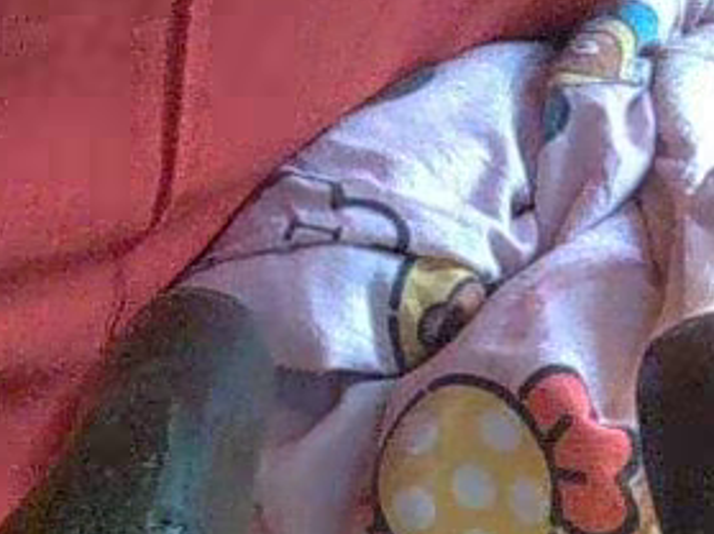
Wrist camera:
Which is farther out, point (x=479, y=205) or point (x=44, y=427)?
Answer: point (x=479, y=205)
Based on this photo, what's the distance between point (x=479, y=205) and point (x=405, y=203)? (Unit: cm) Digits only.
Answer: 3
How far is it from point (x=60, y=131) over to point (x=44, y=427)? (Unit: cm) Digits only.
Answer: 15
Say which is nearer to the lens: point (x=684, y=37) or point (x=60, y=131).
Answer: point (x=60, y=131)
